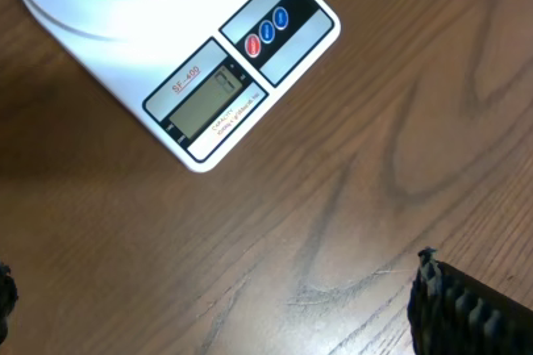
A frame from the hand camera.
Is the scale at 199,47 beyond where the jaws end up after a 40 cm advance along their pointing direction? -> no
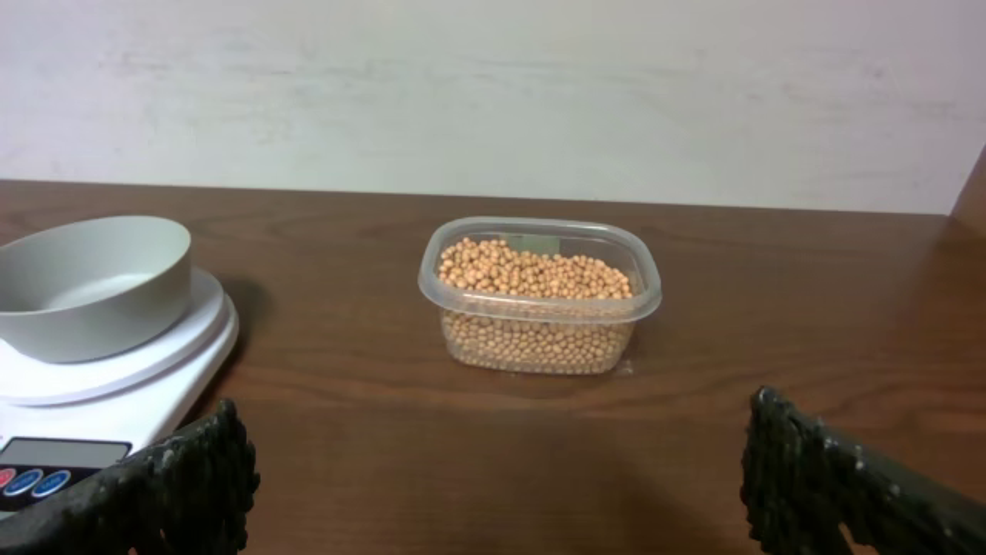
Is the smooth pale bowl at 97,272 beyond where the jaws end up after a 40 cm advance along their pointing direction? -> no
